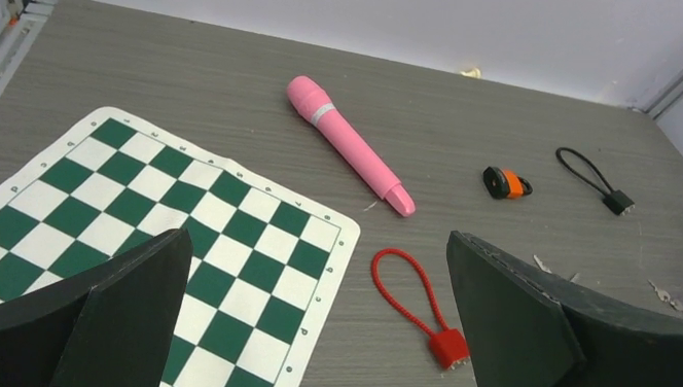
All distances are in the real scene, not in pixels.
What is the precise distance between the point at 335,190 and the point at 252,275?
15.6 centimetres

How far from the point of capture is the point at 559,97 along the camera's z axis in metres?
0.87

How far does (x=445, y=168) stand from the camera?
2.071 ft

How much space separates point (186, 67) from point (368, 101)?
26.8 centimetres

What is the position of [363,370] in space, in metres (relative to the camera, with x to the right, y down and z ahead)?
(0.020, 0.161, 0.410)

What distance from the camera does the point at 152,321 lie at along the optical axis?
0.377ft

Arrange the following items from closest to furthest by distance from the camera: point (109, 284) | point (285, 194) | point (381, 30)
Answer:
point (109, 284) < point (285, 194) < point (381, 30)

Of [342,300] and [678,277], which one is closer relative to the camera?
[342,300]

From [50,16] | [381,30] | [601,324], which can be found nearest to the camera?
[601,324]

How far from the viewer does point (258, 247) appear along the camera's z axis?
455mm

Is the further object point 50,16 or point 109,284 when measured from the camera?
point 50,16

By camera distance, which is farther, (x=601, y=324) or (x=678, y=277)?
(x=678, y=277)

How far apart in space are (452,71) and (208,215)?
565mm

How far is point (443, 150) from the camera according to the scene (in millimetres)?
655

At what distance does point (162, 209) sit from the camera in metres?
0.45

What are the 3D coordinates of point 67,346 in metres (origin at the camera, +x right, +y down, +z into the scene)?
(-0.048, 0.027, 0.076)

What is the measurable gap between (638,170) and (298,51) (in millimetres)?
618

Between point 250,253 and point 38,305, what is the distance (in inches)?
14.65

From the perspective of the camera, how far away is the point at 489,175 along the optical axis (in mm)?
629

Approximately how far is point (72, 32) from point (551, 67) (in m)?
0.81

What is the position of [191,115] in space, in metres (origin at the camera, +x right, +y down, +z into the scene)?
(-0.187, -0.097, 0.546)

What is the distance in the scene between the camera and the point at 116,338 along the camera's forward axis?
9.5 centimetres

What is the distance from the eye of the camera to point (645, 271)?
0.62 meters
